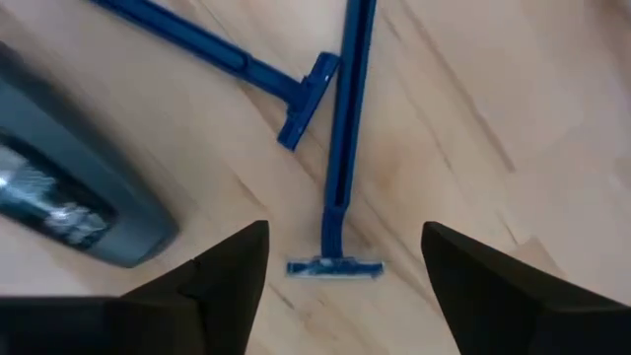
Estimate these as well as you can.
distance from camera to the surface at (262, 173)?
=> 5.5 inches
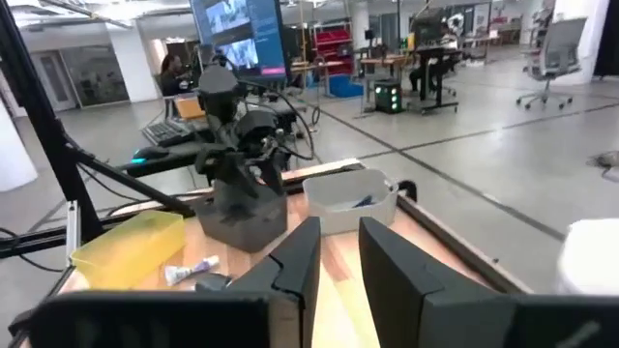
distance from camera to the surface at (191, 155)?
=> 45.6 inches
